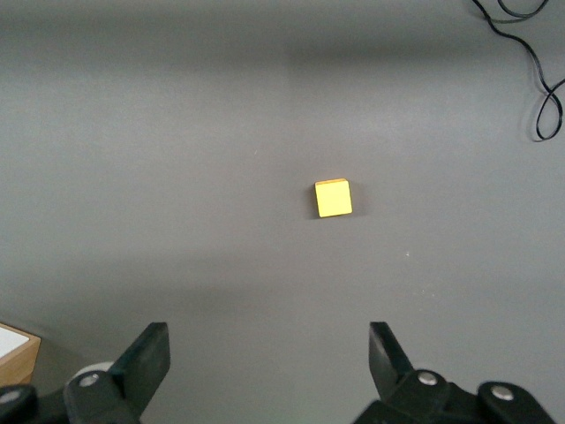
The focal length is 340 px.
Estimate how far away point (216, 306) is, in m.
0.618
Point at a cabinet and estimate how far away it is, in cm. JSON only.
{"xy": [17, 349], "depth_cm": 60.6}
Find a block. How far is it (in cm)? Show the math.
Location: (334, 199)
Edge pixels: (330, 179), (335, 216)
Size in the image = √((335 - 330)² + (216 - 179)²) = 37 px
Real size ≈ 5.7 cm
Distance = focal length · real size / size in the image = 340 · 5.7 / 37 = 52.4 cm
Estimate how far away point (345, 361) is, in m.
0.621
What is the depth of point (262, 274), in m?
0.603
